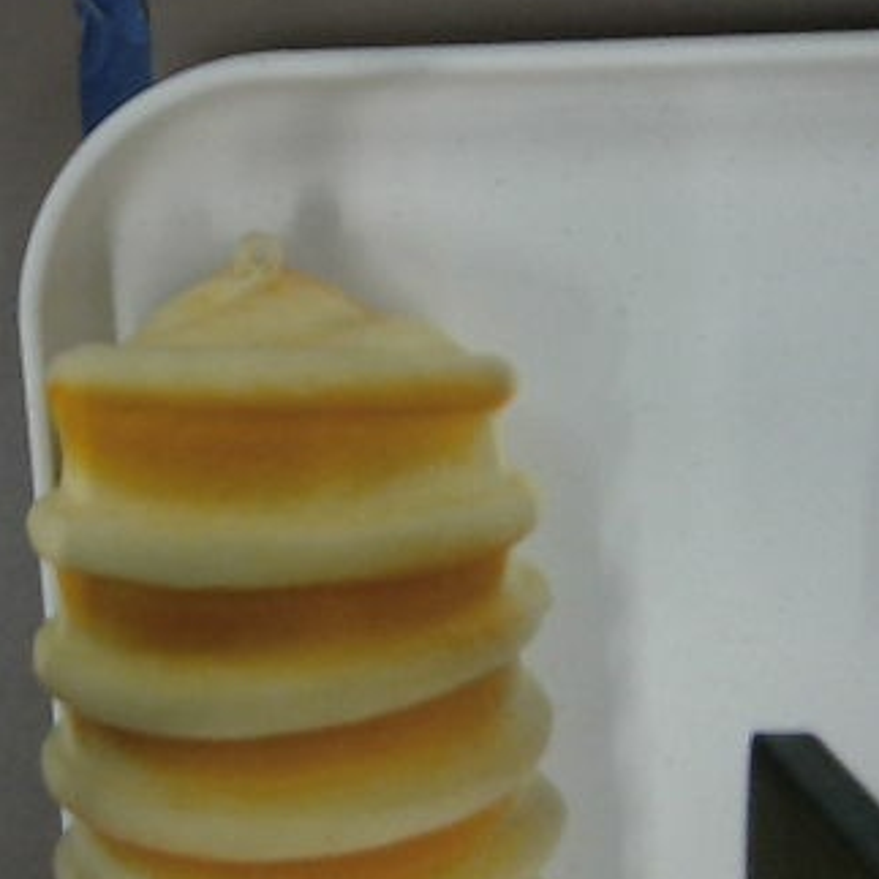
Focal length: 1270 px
Relative to where the gripper currently aims, the plate at pixel [795, 284] lies 6.2 cm to the right and 6.0 cm up.
As far as I can tell, the plate at pixel [795, 284] is 17.4 cm from the camera.
